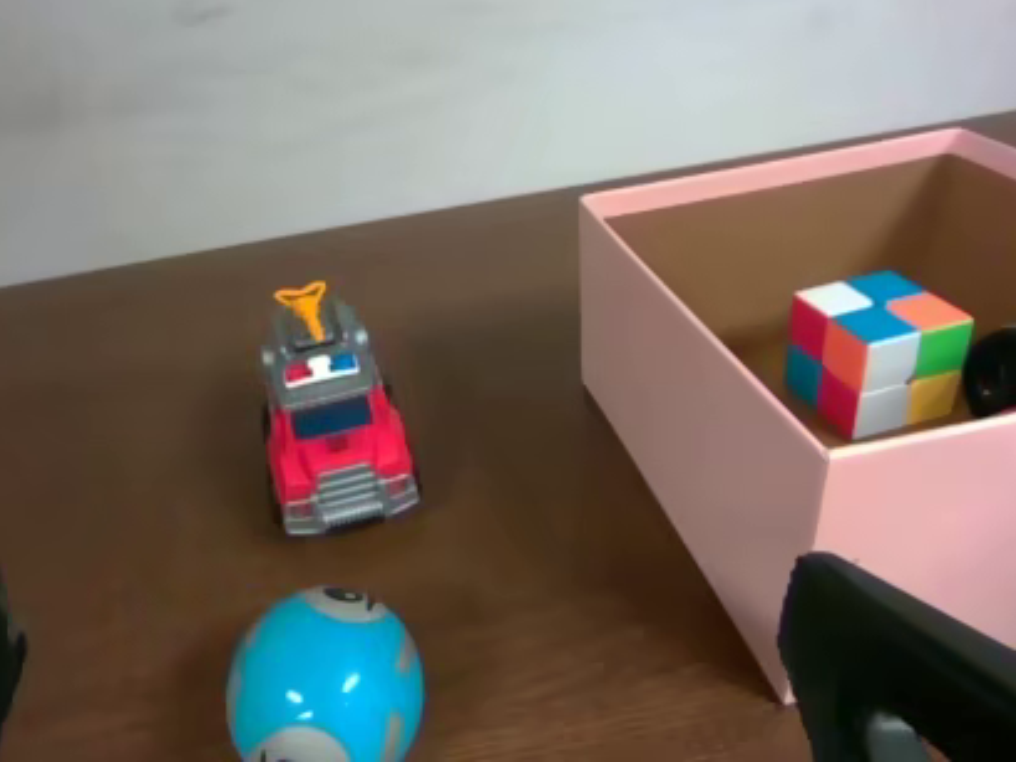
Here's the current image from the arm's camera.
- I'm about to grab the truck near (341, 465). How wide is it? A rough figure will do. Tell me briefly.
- Just about 2 inches.
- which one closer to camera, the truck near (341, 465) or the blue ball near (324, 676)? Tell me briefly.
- The blue ball is closest.
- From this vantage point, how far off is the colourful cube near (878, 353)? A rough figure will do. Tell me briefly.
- About 13 inches from the camera.
